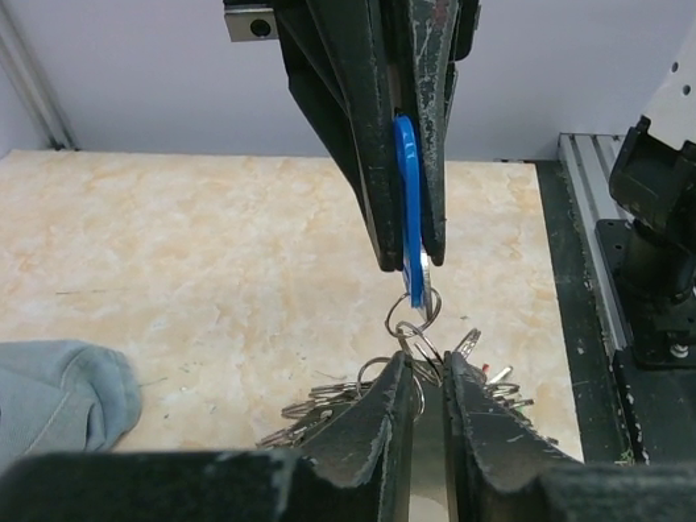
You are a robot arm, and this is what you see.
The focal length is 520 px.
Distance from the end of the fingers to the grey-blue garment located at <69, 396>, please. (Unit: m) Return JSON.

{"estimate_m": 0.307}

